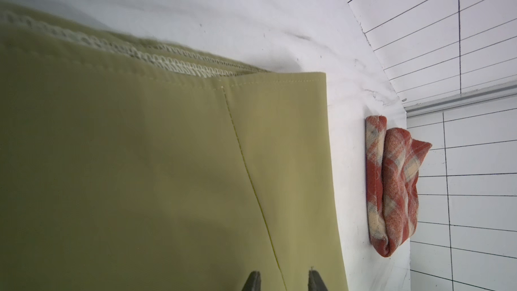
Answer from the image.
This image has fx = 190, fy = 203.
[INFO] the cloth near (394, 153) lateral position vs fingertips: right: 19.4 cm
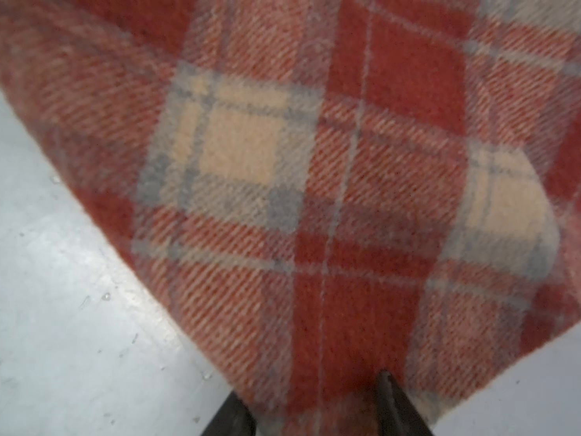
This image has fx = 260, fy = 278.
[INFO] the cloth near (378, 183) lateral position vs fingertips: right: 2.0 cm
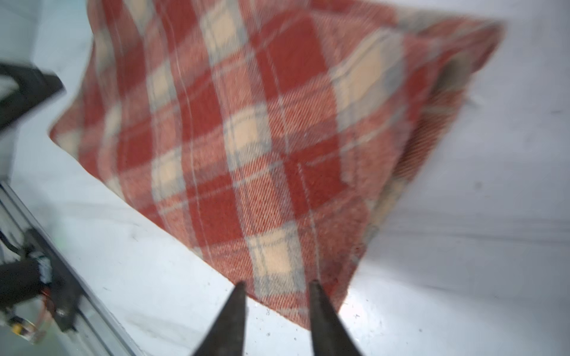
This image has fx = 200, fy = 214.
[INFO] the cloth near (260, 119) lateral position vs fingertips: left: 1.5 cm
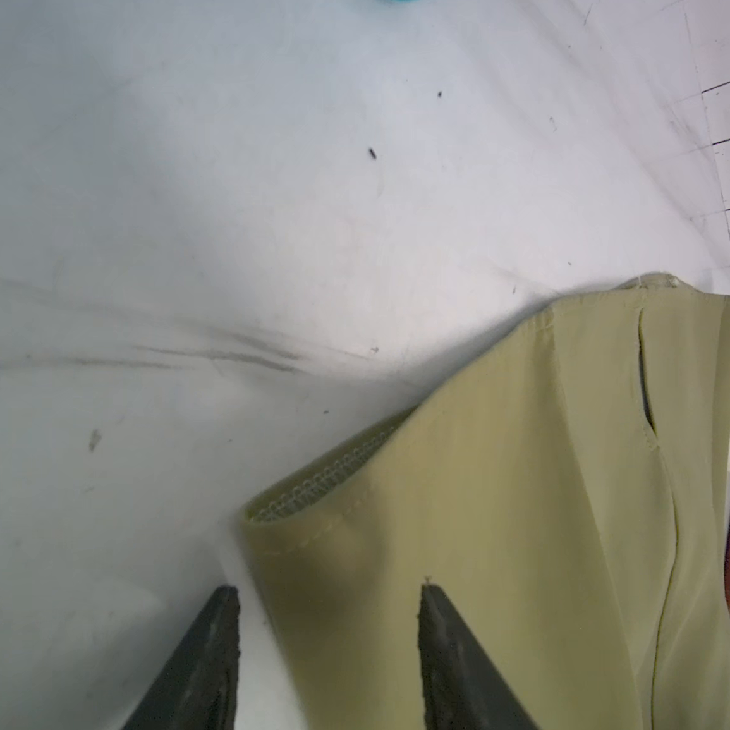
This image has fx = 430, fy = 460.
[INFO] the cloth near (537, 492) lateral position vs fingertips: right: 9.2 cm
